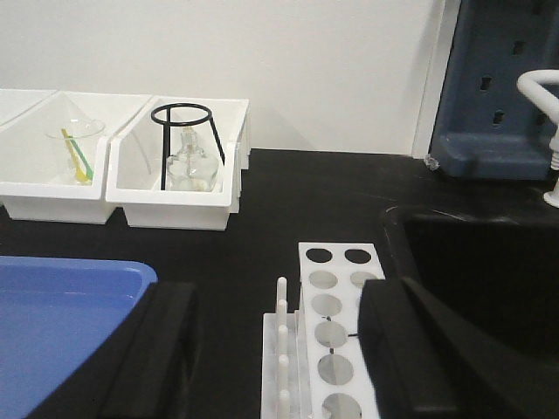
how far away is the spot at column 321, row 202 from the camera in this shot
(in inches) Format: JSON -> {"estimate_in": 25.2}
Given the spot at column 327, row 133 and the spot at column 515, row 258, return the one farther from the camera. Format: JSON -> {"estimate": "spot at column 327, row 133"}
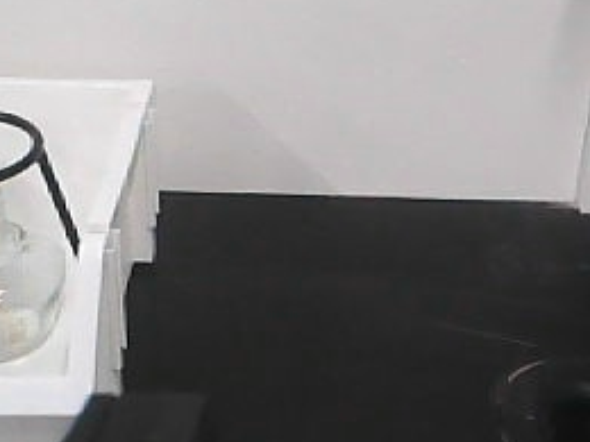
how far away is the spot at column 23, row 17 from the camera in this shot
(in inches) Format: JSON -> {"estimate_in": 29.0}
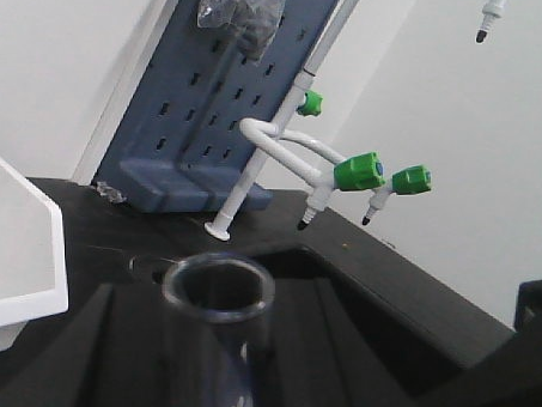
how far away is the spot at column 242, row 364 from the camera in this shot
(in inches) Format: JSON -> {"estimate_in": 3.6}
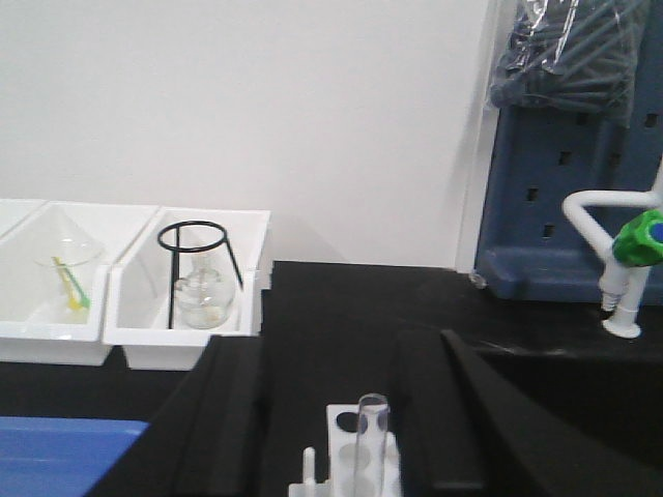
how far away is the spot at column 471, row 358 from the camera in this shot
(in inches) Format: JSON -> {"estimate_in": 4.0}
